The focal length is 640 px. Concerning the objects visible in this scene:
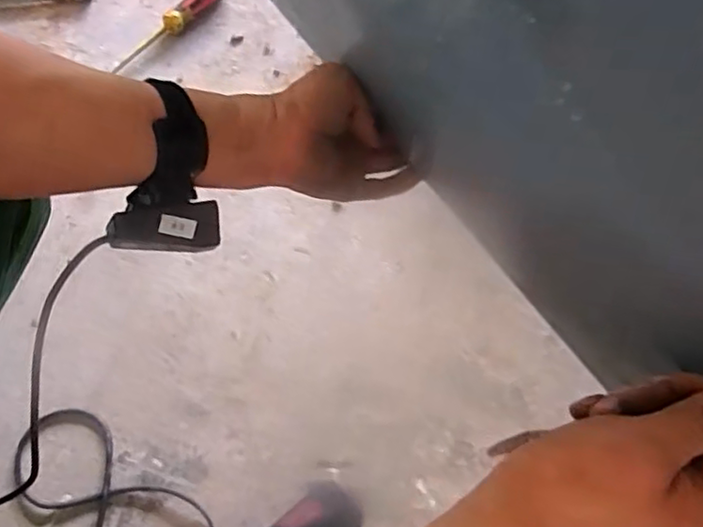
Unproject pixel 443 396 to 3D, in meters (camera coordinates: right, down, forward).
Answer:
(0.091, 0.142, 0.712)

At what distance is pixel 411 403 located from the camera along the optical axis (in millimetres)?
698

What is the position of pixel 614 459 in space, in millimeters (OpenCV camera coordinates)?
(111, 86, 309)

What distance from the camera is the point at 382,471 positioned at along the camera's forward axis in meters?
0.66

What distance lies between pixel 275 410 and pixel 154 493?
14.7cm

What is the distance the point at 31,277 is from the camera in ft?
2.14

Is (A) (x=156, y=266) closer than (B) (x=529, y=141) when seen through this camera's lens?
No

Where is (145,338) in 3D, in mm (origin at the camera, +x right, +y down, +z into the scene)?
(-224, 82, 660)

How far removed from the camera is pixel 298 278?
2.360 feet

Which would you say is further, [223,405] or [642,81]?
[223,405]

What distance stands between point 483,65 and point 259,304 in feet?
1.33

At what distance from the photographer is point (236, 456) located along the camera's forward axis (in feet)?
2.11

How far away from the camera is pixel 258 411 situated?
2.166 ft

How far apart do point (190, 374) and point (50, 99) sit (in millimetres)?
402

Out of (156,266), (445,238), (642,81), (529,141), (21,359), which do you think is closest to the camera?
(642,81)

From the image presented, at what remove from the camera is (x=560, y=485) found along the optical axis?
315mm

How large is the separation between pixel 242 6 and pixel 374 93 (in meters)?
0.44

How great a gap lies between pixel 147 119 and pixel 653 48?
0.25 metres

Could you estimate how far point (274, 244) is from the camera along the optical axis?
726 mm

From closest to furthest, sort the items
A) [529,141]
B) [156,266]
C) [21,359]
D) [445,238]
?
[529,141] < [21,359] < [156,266] < [445,238]

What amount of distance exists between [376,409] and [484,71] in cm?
41.2

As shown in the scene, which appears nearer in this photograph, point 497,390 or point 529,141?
point 529,141

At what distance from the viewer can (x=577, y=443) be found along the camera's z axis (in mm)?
317
